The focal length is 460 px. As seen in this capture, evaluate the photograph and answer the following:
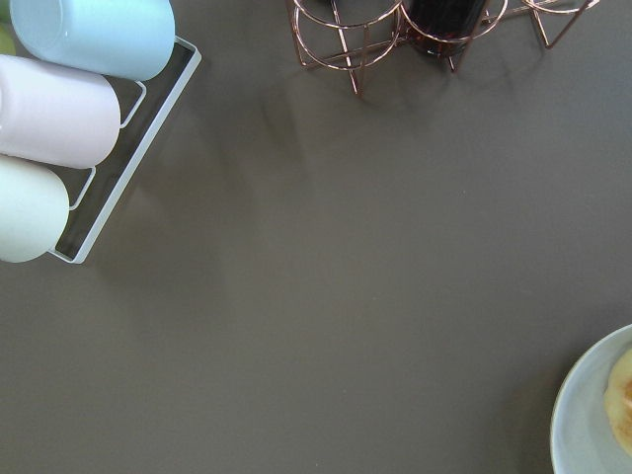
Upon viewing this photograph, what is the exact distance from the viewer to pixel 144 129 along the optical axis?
0.431m

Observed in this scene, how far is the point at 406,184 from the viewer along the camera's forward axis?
0.412 meters

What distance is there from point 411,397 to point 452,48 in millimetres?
306

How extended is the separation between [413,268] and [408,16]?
0.211m

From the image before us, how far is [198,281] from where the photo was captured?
0.414 metres

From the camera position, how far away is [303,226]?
1.357 feet

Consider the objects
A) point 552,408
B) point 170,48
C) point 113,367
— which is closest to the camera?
point 170,48

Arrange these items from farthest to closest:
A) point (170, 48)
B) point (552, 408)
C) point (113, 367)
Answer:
point (113, 367), point (552, 408), point (170, 48)

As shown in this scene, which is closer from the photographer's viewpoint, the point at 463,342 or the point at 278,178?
the point at 463,342

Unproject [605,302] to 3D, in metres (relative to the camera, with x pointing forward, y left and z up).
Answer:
(0.391, -0.247, -0.054)

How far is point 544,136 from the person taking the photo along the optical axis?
1.344ft

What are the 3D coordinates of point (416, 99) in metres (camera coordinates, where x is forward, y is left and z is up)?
(0.421, -0.091, 0.129)

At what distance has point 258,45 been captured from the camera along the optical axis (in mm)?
436

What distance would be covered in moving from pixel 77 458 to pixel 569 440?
1.371 feet

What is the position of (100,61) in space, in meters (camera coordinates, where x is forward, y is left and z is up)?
(0.314, 0.148, 0.122)

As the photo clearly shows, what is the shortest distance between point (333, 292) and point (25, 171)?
25.2 cm

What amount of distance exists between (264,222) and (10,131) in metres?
0.202

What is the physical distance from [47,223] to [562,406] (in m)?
0.416

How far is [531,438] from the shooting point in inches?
15.08

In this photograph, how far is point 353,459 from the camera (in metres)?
0.388

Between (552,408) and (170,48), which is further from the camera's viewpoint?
(552,408)

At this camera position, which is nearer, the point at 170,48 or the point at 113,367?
the point at 170,48

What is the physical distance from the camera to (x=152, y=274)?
417 millimetres
